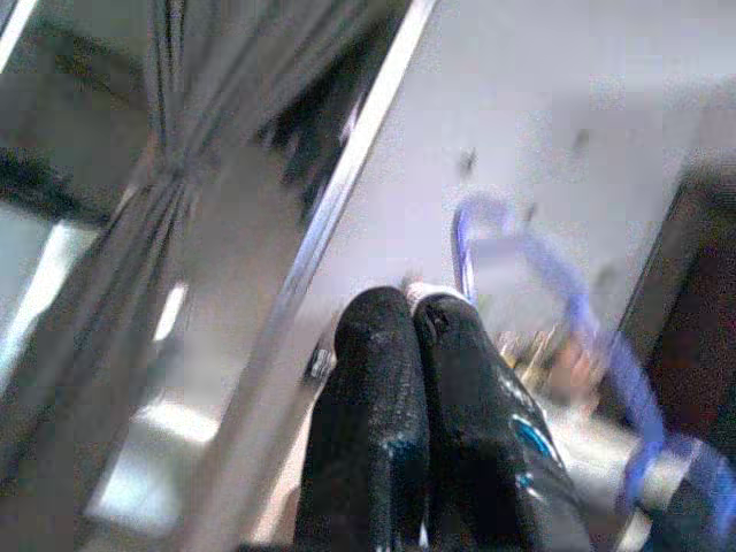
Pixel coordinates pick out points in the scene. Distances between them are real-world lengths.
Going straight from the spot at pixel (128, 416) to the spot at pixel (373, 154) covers 84.7 centimetres.
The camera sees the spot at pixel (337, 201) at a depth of 118.1 centimetres.
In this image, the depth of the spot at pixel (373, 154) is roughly 118.4 centimetres.
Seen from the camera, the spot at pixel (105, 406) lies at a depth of 99.5 centimetres.
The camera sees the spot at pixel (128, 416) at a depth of 105.5 centimetres.
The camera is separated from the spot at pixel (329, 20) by 102.3 centimetres.
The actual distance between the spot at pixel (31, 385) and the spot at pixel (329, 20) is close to 100.3 centimetres.
